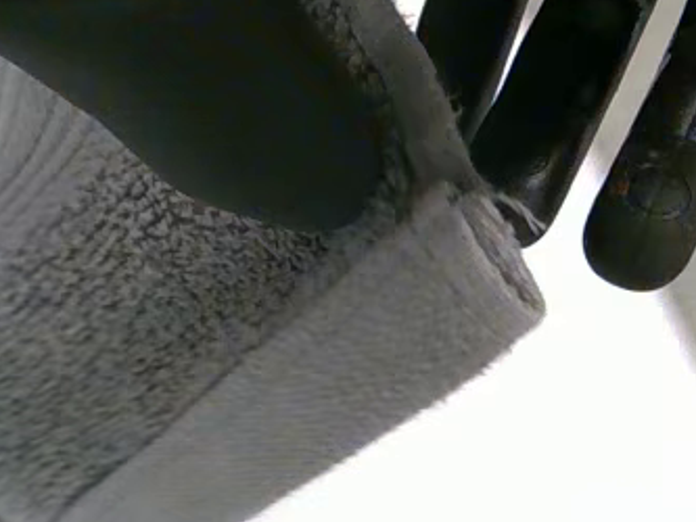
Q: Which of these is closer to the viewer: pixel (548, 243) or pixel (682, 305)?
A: pixel (548, 243)
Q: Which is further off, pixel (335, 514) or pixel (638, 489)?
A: pixel (638, 489)
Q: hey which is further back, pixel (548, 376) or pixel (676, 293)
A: pixel (676, 293)
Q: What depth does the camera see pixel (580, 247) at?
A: 0.606 metres
